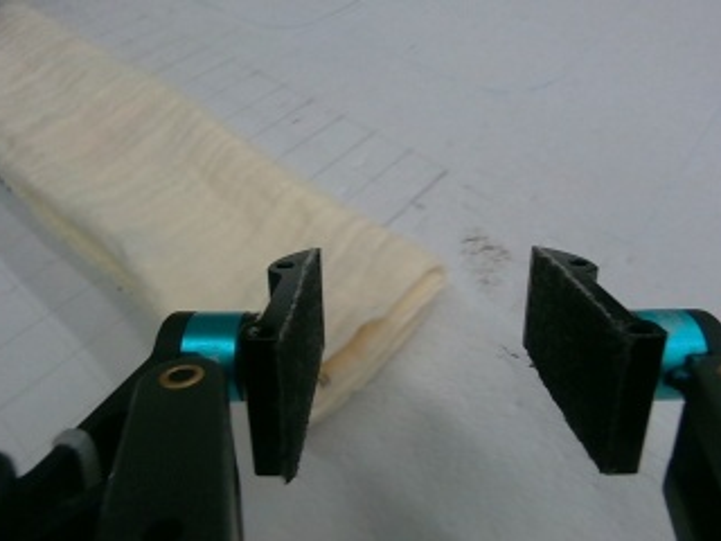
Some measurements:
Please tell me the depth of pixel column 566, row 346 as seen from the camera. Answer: 8.7 cm
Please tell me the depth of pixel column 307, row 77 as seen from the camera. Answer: 24.6 cm
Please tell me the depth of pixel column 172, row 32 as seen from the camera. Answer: 27.8 cm
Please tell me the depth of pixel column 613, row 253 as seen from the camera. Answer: 17.2 cm
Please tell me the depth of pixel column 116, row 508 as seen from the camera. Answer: 4.9 cm
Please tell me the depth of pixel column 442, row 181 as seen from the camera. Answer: 19.7 cm
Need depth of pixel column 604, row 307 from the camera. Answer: 7.6 cm
